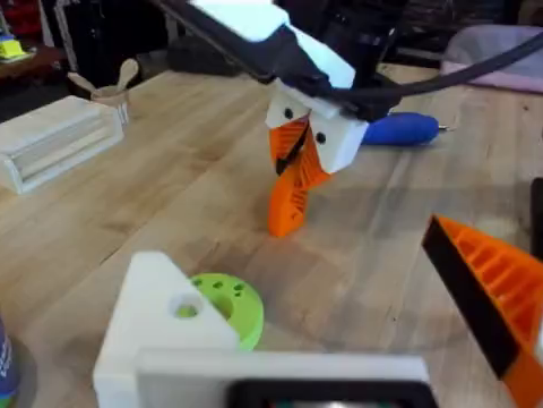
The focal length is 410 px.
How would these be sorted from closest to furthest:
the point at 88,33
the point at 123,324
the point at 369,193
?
1. the point at 123,324
2. the point at 369,193
3. the point at 88,33

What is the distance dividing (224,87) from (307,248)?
509 millimetres

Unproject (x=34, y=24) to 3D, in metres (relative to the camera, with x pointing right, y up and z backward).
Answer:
(-1.971, 1.493, -3.291)

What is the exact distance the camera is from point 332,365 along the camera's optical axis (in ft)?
0.275

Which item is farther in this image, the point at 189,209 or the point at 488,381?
the point at 189,209

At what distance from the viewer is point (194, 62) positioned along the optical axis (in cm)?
90.4

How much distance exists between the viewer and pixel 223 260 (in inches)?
16.88

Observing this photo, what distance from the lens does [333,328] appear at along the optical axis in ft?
1.185

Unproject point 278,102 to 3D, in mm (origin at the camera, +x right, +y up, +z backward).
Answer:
(6, 91, -372)

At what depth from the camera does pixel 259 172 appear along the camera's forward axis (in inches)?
22.49

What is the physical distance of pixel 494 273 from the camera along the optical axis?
0.448ft

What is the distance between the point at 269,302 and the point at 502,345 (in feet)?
0.896

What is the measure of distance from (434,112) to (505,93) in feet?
0.530

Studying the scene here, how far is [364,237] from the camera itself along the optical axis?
0.459m

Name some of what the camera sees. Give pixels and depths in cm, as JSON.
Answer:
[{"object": "green disc", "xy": [230, 306], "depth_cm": 35.9}, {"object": "bare white holder", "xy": [161, 329], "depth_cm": 10.2}, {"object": "wooden block", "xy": [48, 143], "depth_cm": 56.1}, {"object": "blue screwdriver", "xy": [398, 128], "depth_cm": 60.6}]

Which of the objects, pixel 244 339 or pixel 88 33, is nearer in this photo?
pixel 244 339

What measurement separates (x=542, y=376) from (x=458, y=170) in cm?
50.6

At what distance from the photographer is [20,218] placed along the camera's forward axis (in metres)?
0.487
